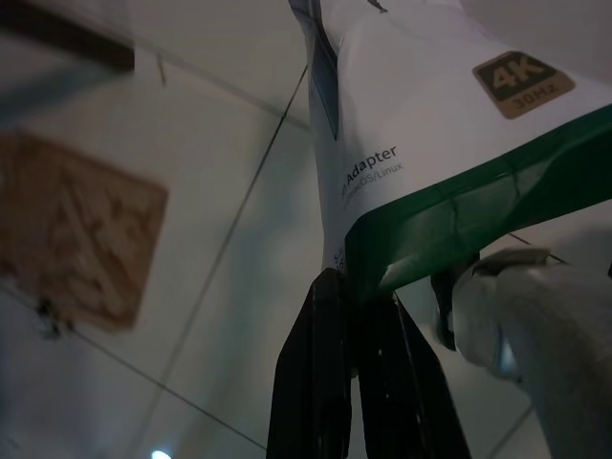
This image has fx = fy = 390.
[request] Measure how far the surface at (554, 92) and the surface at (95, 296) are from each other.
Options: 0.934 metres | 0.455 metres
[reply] 0.934 metres
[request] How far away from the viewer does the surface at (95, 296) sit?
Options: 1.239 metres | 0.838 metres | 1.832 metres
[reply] 0.838 metres
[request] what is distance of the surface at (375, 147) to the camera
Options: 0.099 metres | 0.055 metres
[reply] 0.099 metres
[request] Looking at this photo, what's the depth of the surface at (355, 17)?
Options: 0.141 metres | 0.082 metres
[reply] 0.141 metres
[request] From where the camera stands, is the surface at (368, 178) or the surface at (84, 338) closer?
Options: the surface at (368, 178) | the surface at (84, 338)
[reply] the surface at (368, 178)
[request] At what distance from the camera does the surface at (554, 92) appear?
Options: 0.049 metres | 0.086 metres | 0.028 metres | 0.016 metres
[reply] 0.086 metres
